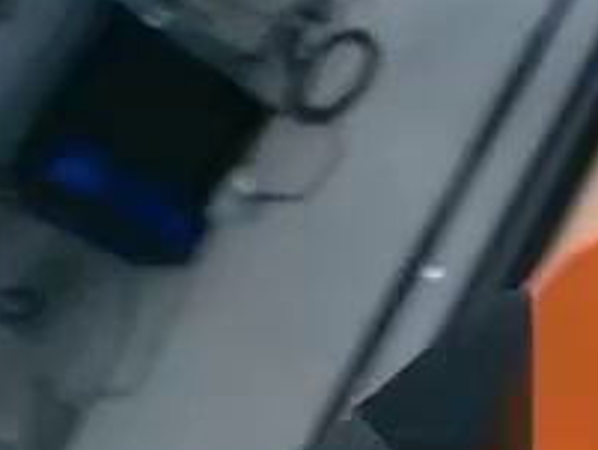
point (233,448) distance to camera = 203 centimetres
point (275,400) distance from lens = 200 centimetres
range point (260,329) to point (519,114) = 73 centimetres
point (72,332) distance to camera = 282 centimetres
